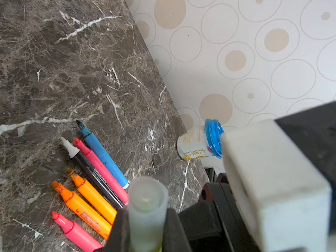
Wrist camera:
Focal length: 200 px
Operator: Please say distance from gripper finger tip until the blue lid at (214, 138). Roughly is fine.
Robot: ~17 in
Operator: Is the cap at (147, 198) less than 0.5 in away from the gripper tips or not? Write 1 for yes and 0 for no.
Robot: 0
